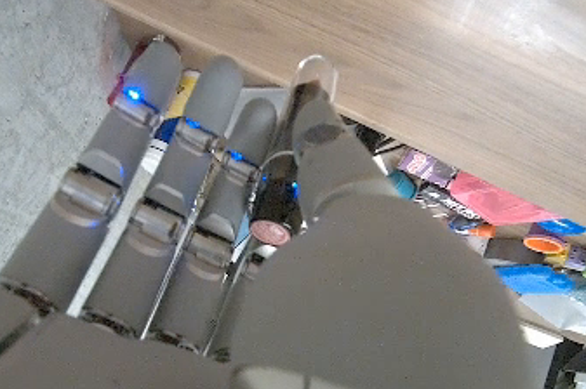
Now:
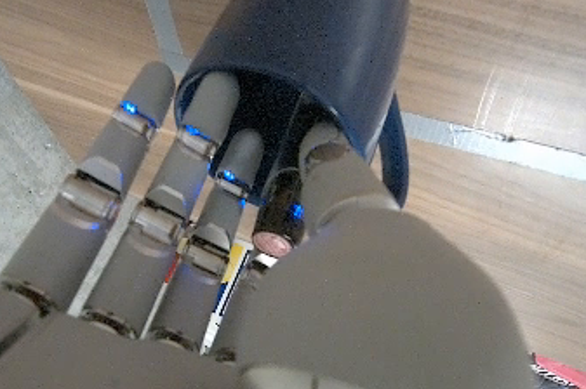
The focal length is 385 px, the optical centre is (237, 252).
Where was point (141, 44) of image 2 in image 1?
out of view
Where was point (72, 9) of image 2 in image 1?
out of view
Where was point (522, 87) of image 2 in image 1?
out of view
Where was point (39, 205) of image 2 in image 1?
out of view
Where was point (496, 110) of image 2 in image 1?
out of view
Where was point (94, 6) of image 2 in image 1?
out of view
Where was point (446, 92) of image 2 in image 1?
out of view
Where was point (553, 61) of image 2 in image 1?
out of view
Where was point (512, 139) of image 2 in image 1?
out of view
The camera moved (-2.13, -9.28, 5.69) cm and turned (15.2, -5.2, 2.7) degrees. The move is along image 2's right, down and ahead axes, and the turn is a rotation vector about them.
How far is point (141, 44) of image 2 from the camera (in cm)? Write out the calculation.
In image 1: out of view, so can't triangulate
Estimated depth ≈ 29.2 cm
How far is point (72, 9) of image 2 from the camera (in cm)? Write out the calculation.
In image 1: out of view, so can't triangulate
Estimated depth ≈ 29.3 cm
